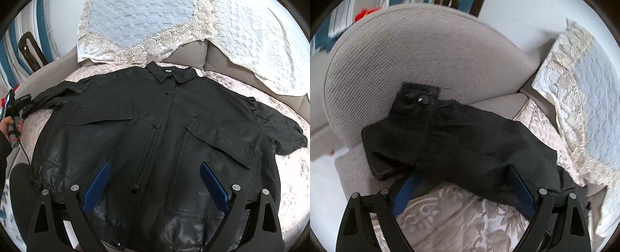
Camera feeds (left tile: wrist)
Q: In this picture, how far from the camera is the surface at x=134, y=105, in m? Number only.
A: 0.28
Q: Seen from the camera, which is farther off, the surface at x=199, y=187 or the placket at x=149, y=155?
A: placket at x=149, y=155
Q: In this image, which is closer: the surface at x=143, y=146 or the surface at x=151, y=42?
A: surface at x=143, y=146
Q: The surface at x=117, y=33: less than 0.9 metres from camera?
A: Yes.
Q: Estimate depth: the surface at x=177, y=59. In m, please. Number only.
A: 0.46
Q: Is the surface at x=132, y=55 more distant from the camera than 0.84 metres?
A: No.
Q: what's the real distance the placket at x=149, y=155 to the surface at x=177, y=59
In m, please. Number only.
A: 0.46
